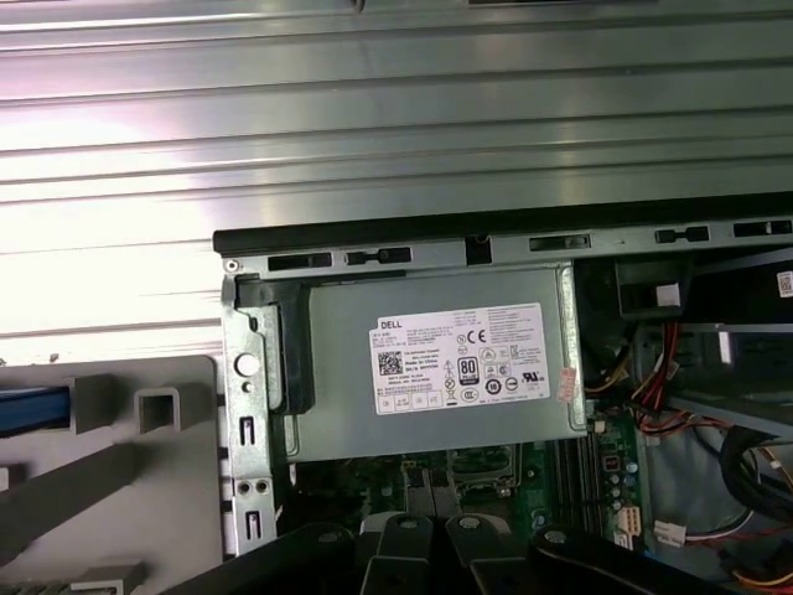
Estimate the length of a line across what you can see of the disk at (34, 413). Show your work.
Actual size ≈ 2.6 cm
Opposite edges: (32, 388), (36, 430)
Size in the image = √((36 - 32)² + (430 - 388)²) = 42 px
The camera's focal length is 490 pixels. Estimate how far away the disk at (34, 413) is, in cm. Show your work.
Distance from the camera = focal length · actual size / size in the image = 490 · 2.6 / 42 = 30.3 cm
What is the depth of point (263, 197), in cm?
37.8
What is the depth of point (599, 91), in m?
0.39
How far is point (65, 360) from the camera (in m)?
0.37
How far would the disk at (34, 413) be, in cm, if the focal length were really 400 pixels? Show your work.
Distance from the camera = focal length · actual size / size in the image = 400 · 2.6 / 42 = 24.8 cm
